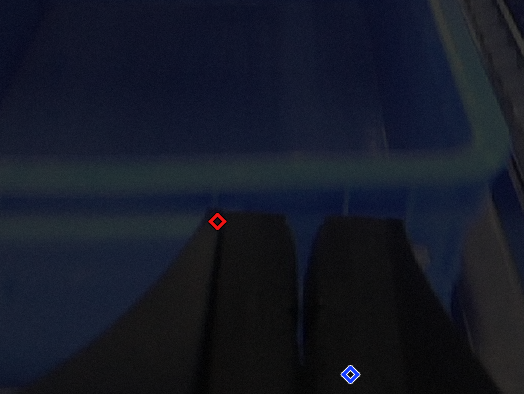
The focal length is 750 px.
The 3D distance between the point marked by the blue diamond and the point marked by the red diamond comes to 0.04 m.
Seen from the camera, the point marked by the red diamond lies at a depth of 0.12 m.
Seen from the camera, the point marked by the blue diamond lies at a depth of 0.09 m.
